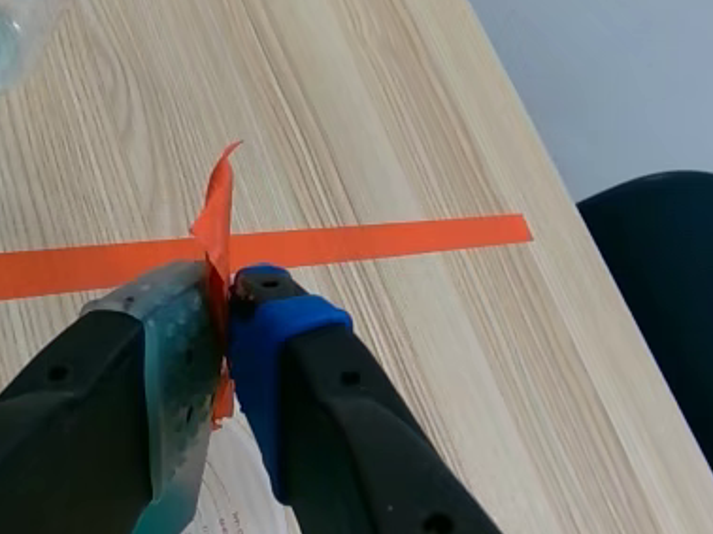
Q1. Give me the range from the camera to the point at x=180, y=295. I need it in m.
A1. 0.113 meters

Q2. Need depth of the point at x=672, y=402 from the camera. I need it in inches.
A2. 18.8 inches

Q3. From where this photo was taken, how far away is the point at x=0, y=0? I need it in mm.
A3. 238 millimeters

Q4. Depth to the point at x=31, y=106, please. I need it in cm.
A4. 31.5 centimeters

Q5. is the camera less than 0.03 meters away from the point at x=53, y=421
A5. no

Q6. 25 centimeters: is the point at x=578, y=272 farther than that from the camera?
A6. yes

